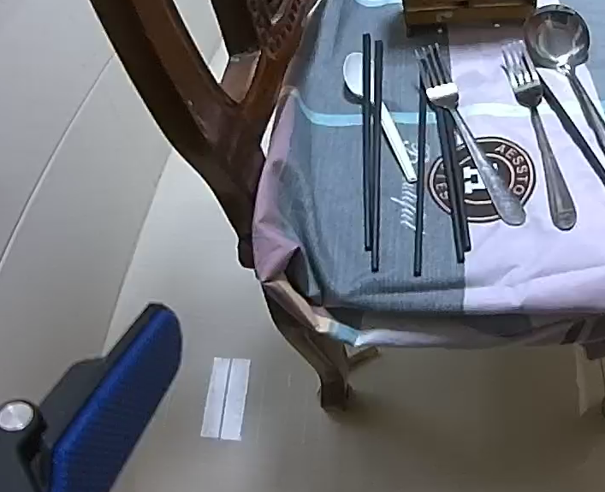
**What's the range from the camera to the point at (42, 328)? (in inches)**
~27.7 in

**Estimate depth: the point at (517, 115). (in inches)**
~15.9 in

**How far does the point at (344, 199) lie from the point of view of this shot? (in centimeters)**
~39.7 cm

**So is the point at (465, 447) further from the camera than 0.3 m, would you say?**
yes

